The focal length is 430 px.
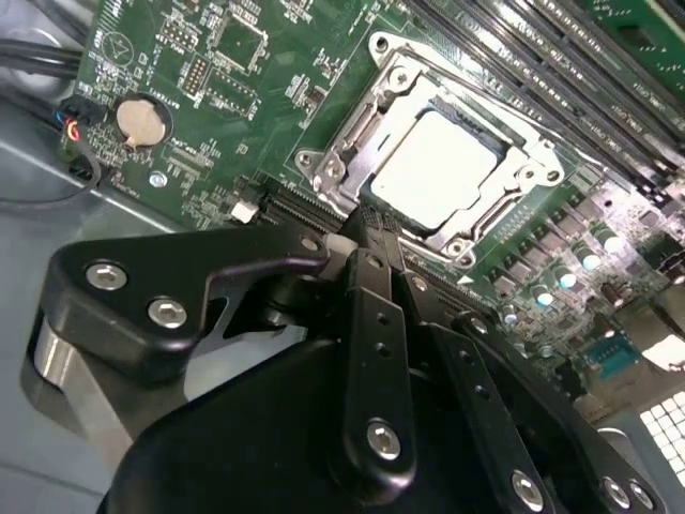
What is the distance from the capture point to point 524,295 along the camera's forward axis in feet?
0.74

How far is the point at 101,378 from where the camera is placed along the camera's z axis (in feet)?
0.21

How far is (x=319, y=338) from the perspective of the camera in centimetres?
8.7

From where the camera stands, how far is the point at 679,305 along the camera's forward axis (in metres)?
0.21

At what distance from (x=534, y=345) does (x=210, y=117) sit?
21.1 cm

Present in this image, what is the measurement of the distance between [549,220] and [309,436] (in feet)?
0.57

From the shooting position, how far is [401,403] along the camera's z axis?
0.07 meters

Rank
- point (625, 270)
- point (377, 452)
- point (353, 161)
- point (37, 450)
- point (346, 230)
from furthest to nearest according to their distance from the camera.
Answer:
point (625, 270) → point (353, 161) → point (346, 230) → point (37, 450) → point (377, 452)

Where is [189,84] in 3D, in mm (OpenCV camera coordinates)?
(-61, -69, 171)

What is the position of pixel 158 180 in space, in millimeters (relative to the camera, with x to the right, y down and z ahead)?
(-83, -34, 194)

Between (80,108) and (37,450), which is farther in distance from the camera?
(80,108)

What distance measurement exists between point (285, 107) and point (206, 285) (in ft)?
0.38

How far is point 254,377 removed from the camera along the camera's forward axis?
0.07 meters

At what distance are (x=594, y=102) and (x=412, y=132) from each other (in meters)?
0.07

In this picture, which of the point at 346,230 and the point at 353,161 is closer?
the point at 346,230

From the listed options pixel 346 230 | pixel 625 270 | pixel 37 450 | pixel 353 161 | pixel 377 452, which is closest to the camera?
pixel 377 452

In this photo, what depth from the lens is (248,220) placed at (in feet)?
0.61

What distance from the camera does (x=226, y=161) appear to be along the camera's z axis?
0.620 ft

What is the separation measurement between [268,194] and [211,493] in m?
0.14

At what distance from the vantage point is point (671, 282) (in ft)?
0.70

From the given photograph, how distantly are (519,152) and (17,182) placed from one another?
0.21m

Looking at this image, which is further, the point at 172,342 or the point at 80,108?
the point at 80,108

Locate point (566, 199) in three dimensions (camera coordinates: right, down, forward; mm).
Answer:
(103, -25, 192)
